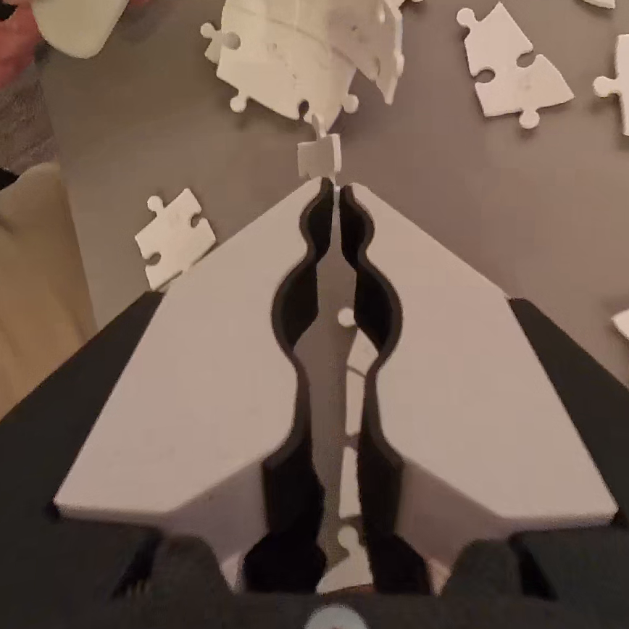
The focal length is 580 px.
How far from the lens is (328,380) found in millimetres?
185

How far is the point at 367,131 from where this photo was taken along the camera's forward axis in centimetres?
19.0

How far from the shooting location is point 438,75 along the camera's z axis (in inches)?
7.15

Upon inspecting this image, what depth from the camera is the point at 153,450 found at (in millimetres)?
73

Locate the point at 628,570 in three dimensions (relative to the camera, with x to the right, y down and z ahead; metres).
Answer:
(0.032, 0.026, 0.062)

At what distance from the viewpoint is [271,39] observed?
7.46 inches

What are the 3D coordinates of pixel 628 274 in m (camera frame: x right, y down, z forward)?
(0.084, -0.011, 0.153)

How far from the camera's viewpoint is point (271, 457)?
0.072 meters

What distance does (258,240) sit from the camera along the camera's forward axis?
0.108 m

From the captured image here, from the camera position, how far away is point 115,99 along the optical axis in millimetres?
239

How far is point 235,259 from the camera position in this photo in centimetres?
10.3
